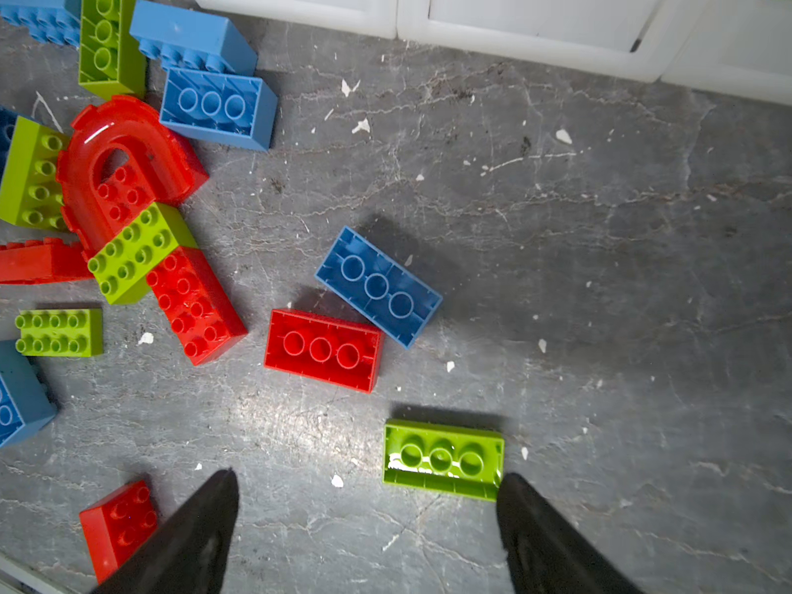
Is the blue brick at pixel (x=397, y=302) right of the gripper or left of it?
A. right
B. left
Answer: A
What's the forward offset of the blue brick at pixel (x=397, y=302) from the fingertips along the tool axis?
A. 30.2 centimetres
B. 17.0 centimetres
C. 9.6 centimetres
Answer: C
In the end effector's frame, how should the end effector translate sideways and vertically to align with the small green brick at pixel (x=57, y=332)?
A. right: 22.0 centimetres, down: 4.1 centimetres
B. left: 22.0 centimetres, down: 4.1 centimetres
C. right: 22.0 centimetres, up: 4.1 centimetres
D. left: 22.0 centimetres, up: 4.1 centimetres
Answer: B
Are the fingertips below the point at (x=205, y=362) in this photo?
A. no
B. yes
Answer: B
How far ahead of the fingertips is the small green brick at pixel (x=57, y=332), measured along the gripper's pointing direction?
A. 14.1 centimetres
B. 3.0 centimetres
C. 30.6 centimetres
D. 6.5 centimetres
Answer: A
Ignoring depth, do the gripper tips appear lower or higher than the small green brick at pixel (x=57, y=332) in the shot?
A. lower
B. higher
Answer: A
